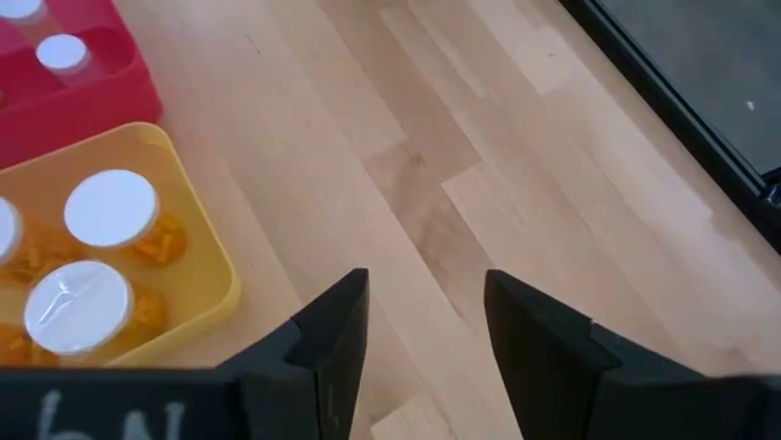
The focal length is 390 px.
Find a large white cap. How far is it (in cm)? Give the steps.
Pixel: (12, 225)
Endpoints: (11, 203), (11, 256)
Apparent size = 256 - 203 = 53 px
True size ≈ 2.8 cm
Distance from the camera = focal length * true size / apparent size = 390 * 2.8 / 53 = 20.6 cm
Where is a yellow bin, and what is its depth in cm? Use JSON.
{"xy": [199, 285], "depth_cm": 26.9}
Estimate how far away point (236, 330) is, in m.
0.265
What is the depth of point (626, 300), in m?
0.315
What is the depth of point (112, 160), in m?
0.243
